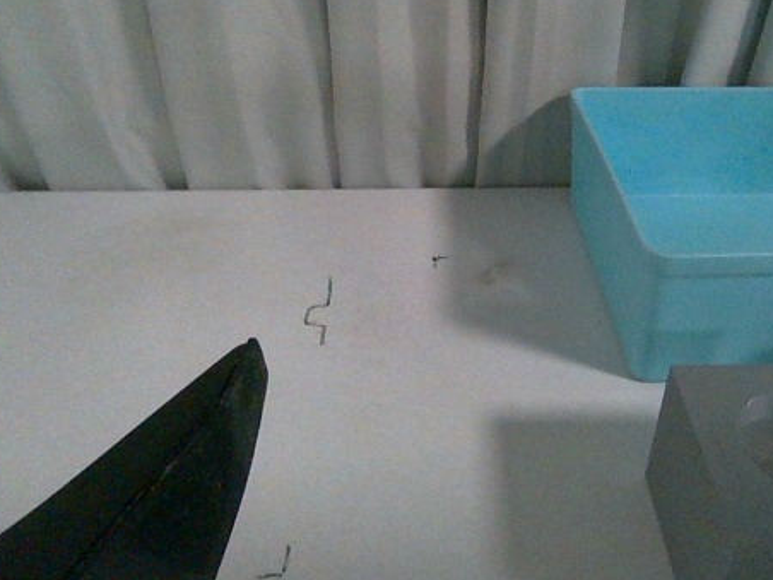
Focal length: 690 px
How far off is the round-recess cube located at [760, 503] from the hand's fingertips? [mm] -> 204 millimetres
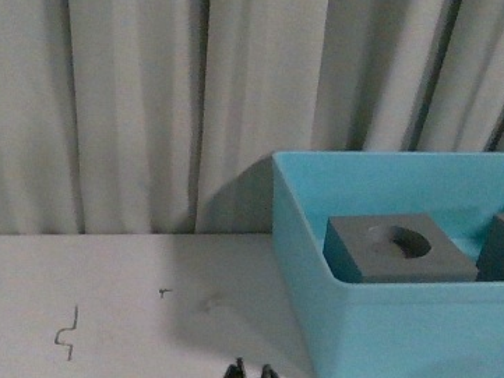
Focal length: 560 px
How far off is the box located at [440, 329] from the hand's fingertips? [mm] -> 331 millimetres
